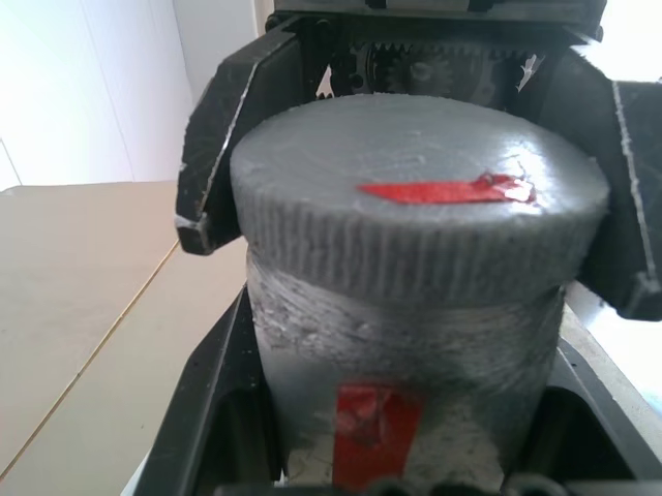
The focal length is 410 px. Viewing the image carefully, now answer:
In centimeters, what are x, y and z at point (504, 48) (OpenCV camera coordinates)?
(3.5, -4.1, 8.1)

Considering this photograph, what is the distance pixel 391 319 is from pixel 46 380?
340mm

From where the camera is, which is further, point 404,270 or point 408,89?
point 408,89

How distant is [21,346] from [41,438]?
11.5 centimetres

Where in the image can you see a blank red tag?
[371, 424]

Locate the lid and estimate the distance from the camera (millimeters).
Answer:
[414, 223], 49 millimeters

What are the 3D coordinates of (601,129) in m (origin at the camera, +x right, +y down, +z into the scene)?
(0.039, -0.018, 0.059)

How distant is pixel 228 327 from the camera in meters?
0.070

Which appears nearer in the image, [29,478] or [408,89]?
[408,89]

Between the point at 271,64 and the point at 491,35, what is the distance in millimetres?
45

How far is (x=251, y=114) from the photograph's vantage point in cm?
6.3

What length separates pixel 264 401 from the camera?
0.204 ft

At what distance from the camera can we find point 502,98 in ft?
0.285

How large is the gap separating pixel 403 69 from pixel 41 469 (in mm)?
289

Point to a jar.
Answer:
(409, 420)

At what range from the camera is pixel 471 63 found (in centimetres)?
8.6

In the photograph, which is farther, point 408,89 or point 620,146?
point 408,89

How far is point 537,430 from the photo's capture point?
63mm

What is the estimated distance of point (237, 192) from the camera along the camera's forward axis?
0.180ft

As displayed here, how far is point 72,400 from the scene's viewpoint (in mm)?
280

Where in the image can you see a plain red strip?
(440, 190)
